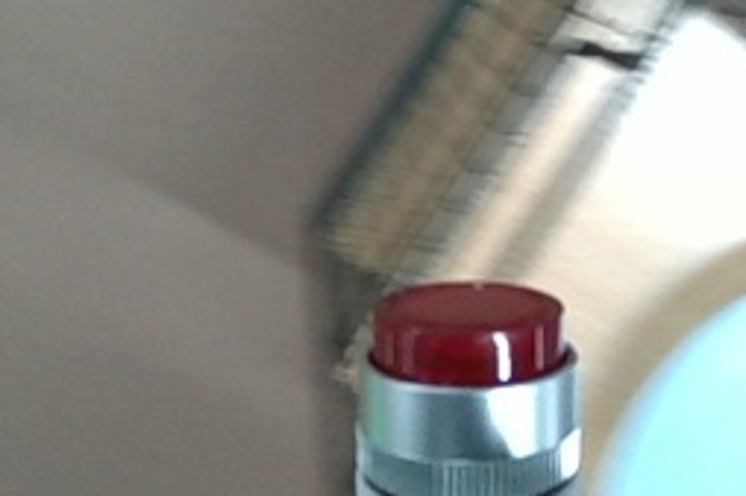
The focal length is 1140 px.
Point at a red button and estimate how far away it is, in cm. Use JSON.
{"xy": [444, 333], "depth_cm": 13.1}
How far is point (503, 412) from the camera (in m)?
0.13
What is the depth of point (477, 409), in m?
0.13
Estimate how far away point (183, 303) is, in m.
0.49
